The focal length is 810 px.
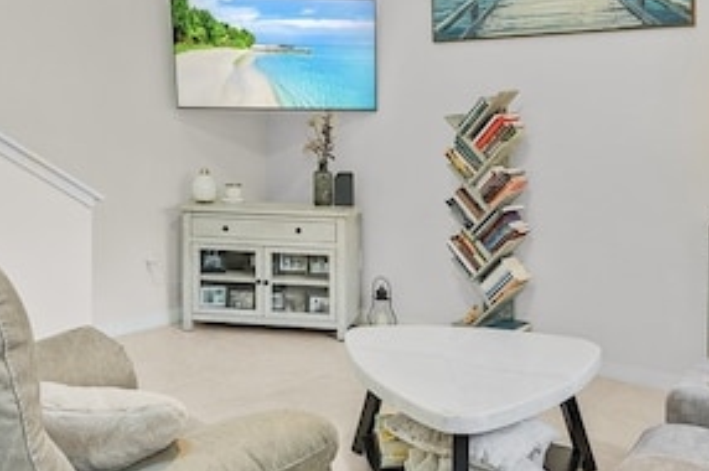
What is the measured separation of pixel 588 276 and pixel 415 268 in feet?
3.53

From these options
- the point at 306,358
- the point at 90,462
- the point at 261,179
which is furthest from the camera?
the point at 261,179

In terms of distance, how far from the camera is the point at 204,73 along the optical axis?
15.1 ft

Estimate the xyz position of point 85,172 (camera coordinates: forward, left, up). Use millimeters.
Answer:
(4438, 1414, 352)

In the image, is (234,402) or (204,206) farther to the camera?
(204,206)

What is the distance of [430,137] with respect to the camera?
4369 mm

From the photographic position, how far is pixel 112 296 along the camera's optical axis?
4625mm

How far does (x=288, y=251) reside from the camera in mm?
4632

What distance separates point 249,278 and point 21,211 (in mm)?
1834

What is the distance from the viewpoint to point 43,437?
1279 mm

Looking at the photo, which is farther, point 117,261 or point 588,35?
point 117,261

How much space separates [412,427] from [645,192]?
175 cm

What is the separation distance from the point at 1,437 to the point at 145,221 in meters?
3.65

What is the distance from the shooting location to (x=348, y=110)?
458 cm

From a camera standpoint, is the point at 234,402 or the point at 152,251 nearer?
the point at 234,402

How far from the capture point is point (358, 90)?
4.51 meters

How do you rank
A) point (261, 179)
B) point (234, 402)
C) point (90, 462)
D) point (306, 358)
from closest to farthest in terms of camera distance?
point (90, 462) → point (234, 402) → point (306, 358) → point (261, 179)

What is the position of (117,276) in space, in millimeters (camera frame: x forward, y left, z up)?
(4642, 1282, -204)

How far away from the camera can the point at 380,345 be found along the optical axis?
9.02 ft

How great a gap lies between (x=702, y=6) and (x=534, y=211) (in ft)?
4.08

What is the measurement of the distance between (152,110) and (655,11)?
9.24ft

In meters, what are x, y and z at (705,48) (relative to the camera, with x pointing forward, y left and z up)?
(3.30, -1.50, 0.80)

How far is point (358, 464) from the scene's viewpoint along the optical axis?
2904 mm
